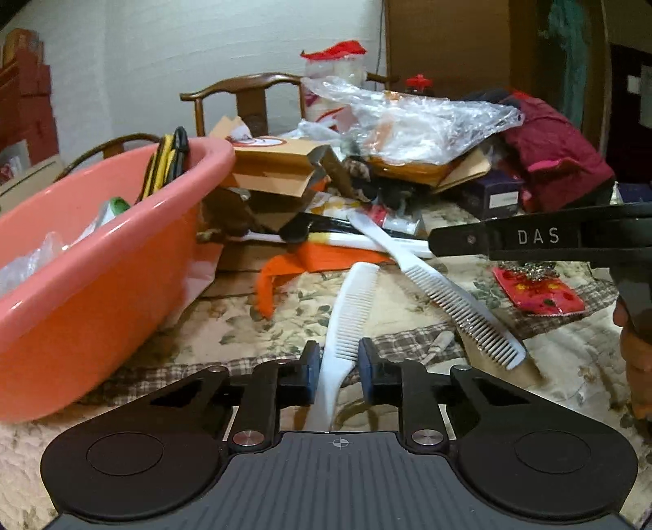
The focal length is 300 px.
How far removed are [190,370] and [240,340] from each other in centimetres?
3.8

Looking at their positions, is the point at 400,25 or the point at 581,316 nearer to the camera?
the point at 581,316

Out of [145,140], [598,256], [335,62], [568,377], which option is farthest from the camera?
[145,140]

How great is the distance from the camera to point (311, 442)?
0.06 meters

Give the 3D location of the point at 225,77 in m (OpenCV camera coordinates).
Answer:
(-0.519, -0.919, 1.112)

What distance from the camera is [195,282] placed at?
221 mm

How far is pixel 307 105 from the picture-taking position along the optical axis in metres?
0.59

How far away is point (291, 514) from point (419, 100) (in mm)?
346

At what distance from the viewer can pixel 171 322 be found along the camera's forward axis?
18.4 centimetres

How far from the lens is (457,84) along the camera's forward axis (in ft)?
3.29

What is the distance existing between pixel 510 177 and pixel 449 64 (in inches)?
41.75

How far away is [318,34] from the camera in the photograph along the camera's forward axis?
114.6 centimetres

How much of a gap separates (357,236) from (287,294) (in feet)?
0.24

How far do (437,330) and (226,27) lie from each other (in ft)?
4.99

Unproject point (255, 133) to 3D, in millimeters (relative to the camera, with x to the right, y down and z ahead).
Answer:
(-299, -515, 983)

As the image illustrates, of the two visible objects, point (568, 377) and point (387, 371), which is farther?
point (568, 377)

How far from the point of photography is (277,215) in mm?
264

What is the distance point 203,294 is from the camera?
220mm

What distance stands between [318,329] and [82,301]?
13.9 cm

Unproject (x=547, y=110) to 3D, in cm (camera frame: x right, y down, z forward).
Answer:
(27.8, -22.2, 28.9)

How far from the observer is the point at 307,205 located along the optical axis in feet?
0.96

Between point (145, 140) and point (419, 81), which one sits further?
point (145, 140)

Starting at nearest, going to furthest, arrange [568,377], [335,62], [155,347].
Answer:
1. [568,377]
2. [155,347]
3. [335,62]
